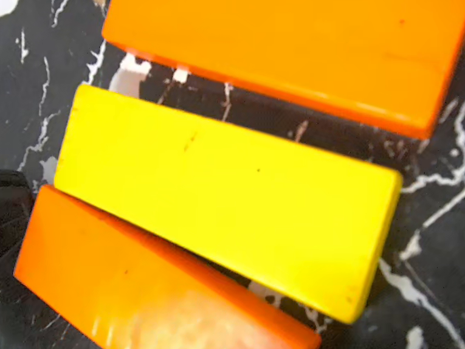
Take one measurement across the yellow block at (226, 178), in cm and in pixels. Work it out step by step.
True size ≈ 2.8 cm
Edge pixels: (202, 256), (242, 128)
Size in pixels = √((242 − 202)² + (256 − 128)²) = 134 px
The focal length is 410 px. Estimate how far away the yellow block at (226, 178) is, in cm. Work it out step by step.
Distance = focal length × true size ÷ size in pixels = 410 × 2.8 ÷ 134 = 8.6 cm
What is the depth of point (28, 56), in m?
0.15
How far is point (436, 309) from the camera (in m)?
0.09
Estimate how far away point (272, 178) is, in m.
0.09
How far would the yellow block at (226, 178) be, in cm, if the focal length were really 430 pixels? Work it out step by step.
Distance = focal length × true size ÷ size in pixels = 430 × 2.8 ÷ 134 = 9.0 cm
